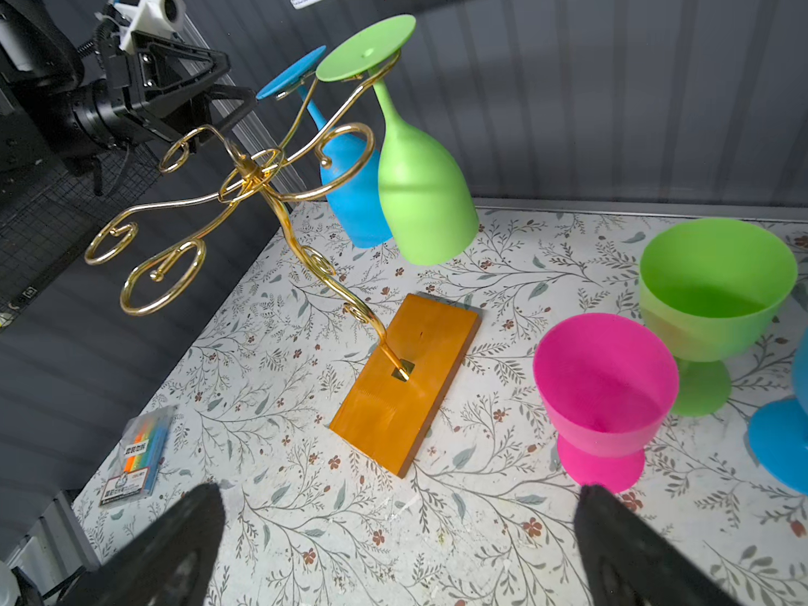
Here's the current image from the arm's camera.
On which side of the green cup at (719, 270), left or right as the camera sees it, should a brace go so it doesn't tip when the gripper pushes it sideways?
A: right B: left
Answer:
A
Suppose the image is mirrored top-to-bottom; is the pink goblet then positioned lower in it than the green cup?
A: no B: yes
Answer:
A
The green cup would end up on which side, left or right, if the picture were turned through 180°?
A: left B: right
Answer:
A
